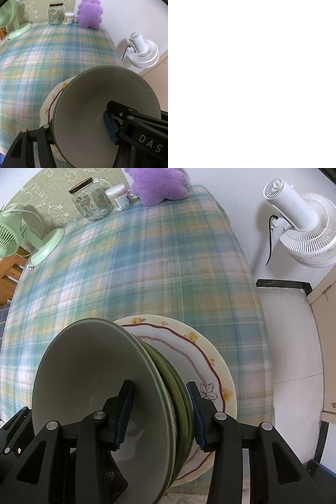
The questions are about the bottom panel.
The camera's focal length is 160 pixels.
Input: In terms of distance from the camera, does the cream floral plate at <211, 354> exceed point <287, 364>?
A. Yes
B. No
Output: B
Input: In terms of distance from the camera, does point <36, 371> exceed point <246, 383>?
A. No
B. Yes
Output: B
Input: In terms of distance from the camera, does point <45, 414> exceed point <159, 228>?
A. No
B. Yes
Output: A
Input: depth from camera for point <81, 374>
A. 25.4 cm
B. 11.7 cm
Output: B
